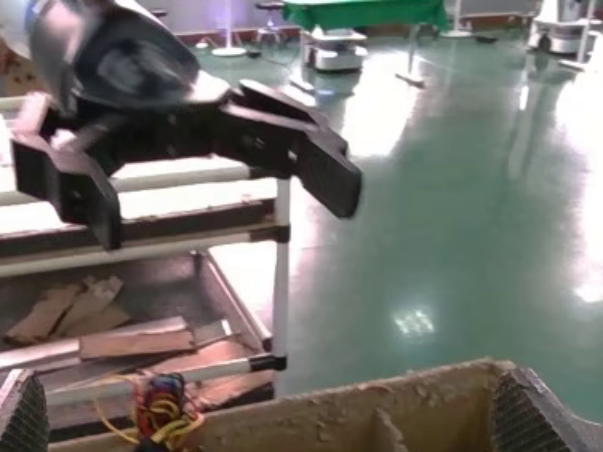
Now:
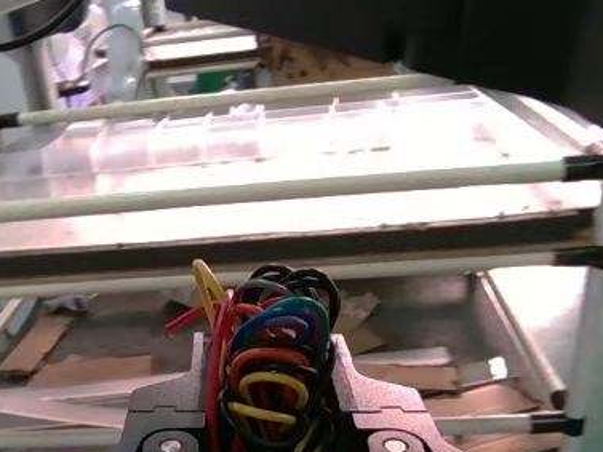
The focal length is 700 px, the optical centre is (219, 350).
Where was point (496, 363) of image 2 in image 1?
[222, 324]
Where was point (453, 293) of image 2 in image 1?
[184, 271]
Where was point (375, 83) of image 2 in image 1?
hidden
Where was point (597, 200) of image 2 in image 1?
[274, 192]
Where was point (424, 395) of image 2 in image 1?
[169, 356]
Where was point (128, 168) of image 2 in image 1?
out of view
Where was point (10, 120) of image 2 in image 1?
out of view
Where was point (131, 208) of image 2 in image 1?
out of view
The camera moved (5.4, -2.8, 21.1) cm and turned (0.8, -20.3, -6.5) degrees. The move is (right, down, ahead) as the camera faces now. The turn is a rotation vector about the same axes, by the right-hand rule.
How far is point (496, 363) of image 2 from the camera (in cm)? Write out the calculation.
In image 1: (222, 324)
Lens distortion: small
Without the rotation = (222, 324) rotated by (-0.8, 20.3, 6.5) degrees = (483, 348)
Disparity in y = 348 − 363 = -15 px
Pixels from centre = 348 − 350 = -2 px
Depth = (focal length × move down − pixels from centre × move ahead) ÷ disparity = (700 × (-2.8) − (-2) × 21.1) ÷ (-15) = (-1960 − (-42.2)) ÷ (-15) = -1917.8 ÷ (-15) = 127.9 cm
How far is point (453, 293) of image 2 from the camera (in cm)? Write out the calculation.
In image 1: (184, 271)
Lens distortion: small
Without the rotation = (184, 271) rotated by (-0.8, 20.3, 6.5) degrees = (448, 288)
Disparity in x = 448 − 453 = -5 px, too small to triangulate
Depth ≈ 157.7 cm
